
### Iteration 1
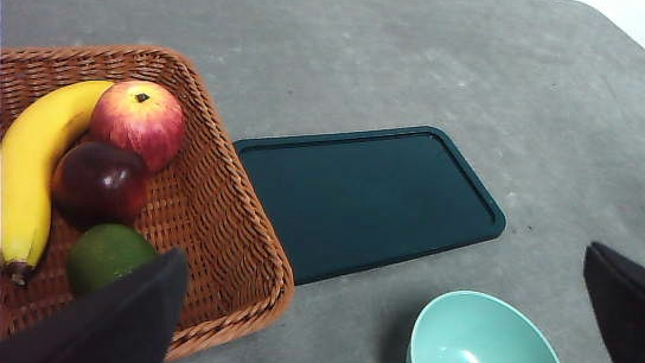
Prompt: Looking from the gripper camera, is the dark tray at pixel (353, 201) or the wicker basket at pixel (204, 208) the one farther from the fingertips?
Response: The dark tray.

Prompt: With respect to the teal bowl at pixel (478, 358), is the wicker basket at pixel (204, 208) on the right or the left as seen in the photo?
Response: Left.


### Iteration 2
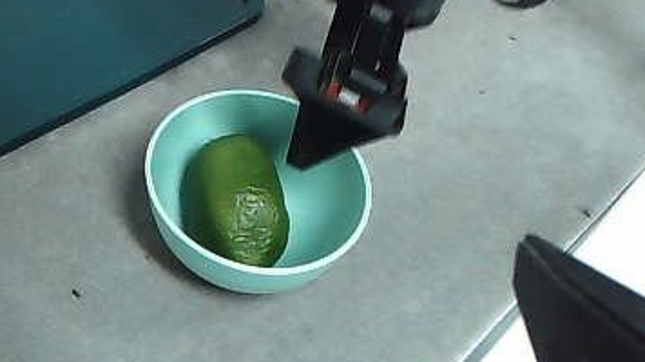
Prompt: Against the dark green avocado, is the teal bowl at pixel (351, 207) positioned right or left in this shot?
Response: Right.

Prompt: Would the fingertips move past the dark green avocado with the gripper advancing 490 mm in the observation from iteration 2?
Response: Yep.

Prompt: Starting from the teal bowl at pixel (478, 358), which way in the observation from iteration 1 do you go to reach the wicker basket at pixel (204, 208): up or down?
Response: Up.

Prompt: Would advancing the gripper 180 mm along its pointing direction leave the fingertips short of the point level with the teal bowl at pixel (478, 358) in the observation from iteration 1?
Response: Yep.

